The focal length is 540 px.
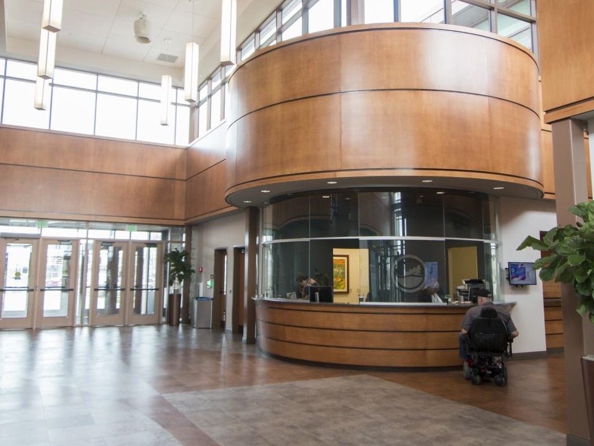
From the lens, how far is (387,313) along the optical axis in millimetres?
7590

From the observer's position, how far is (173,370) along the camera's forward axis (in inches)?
291

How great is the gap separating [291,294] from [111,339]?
4331 mm

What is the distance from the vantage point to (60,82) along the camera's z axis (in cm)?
1446

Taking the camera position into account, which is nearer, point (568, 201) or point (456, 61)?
point (568, 201)

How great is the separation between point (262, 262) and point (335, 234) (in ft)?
5.96

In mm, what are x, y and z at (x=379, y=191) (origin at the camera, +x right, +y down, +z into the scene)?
(1208, -470, 7992)

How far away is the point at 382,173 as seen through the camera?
7198 millimetres

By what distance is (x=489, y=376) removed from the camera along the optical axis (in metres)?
6.88

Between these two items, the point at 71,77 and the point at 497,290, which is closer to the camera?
the point at 497,290

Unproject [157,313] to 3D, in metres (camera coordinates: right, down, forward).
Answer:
(-3.60, 2.32, 13.88)

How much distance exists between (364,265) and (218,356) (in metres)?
2.82

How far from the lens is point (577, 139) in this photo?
4481mm

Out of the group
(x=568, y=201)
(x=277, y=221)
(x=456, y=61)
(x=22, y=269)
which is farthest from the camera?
(x=22, y=269)

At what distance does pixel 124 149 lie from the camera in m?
13.5

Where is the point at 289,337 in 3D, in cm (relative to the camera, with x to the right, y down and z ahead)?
(-12, 174, 822)

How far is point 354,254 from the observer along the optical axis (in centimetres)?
800

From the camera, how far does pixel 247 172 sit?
8.30m

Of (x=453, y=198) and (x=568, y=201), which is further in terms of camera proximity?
(x=453, y=198)

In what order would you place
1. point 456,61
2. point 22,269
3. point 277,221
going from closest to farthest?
point 456,61, point 277,221, point 22,269

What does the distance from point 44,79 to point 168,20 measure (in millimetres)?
4501

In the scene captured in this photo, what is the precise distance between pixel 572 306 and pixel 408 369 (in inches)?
140

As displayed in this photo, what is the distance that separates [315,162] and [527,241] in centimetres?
369
